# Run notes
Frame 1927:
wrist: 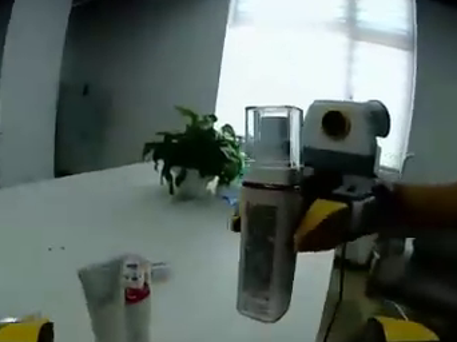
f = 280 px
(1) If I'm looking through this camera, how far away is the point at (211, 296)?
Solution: 20.4 in
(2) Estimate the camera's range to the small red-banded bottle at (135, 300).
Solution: 11.9 in
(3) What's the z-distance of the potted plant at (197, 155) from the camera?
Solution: 42.1 in
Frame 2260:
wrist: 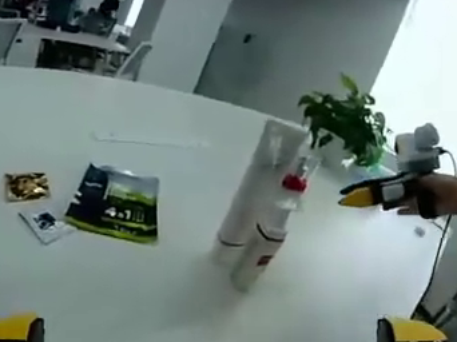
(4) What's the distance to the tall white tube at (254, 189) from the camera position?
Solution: 12.0 in
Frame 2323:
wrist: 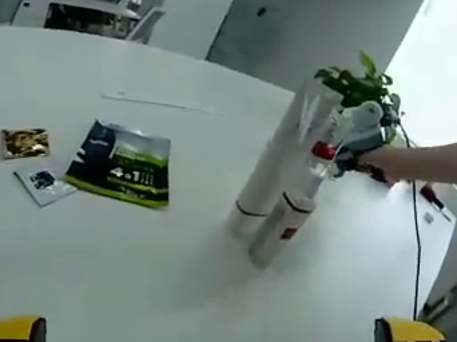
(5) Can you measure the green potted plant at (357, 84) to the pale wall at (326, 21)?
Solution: 87.1 in
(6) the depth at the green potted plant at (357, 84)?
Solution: 37.2 in
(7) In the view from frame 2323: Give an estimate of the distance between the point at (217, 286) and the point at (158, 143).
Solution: 9.2 in
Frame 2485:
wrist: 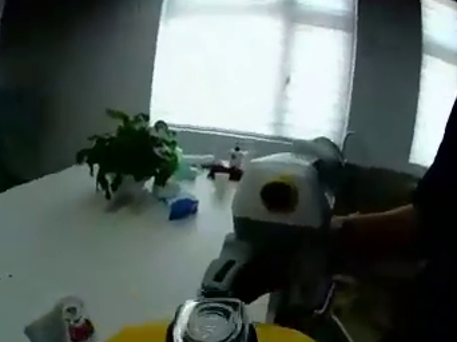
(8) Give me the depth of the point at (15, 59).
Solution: 105.9 in
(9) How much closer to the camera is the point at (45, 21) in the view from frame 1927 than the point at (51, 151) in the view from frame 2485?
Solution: 23.6 in
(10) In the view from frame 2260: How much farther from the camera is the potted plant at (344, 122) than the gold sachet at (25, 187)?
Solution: 27.2 in
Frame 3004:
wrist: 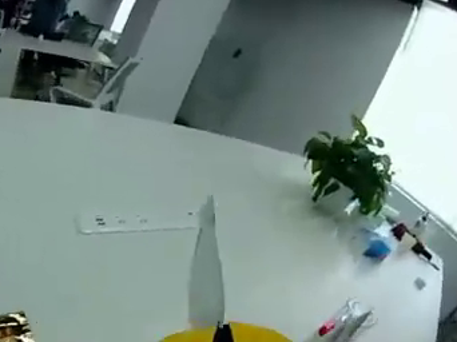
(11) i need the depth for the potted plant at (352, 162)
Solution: 36.5 in
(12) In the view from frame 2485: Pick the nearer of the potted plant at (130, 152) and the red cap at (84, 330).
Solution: the red cap
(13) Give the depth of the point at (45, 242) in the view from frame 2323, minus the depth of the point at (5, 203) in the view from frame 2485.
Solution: -26.8 in
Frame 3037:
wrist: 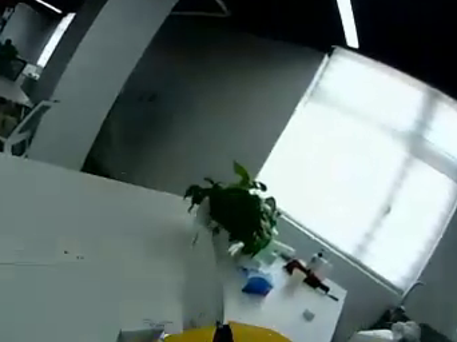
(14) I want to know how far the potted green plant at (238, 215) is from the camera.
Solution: 41.4 in
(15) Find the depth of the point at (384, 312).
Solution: 76.6 in
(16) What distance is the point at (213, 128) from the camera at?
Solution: 120.4 in
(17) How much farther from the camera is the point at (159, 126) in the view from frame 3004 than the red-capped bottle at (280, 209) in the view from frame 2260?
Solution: 29.8 in
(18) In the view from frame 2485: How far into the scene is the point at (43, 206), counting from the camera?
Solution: 35.9 in
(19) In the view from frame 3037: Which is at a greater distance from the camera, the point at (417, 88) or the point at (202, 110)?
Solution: the point at (202, 110)
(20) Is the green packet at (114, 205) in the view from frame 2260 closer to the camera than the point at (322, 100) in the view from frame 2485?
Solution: yes
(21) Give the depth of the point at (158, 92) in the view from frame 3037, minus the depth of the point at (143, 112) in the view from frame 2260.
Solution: 109.4 in
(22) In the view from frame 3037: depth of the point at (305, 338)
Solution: 31.1 in
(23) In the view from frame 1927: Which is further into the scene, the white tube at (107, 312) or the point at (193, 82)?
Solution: the point at (193, 82)
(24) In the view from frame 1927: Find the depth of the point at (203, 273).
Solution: 23.7 in
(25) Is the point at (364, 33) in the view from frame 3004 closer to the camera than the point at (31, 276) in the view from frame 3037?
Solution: no
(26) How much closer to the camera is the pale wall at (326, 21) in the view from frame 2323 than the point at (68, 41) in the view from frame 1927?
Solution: 25.1 in
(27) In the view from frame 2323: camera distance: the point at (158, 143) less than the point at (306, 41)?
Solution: yes
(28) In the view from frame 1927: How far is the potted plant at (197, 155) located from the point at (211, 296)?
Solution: 25.0 in
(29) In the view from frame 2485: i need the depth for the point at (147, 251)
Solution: 28.8 in
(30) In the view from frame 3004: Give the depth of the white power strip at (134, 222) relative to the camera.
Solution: 18.5 in
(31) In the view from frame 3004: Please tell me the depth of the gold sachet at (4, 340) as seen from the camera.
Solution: 7.1 in
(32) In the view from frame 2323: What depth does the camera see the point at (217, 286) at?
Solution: 9.6 in
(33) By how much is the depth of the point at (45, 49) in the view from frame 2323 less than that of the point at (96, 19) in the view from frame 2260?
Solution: 103.9 in
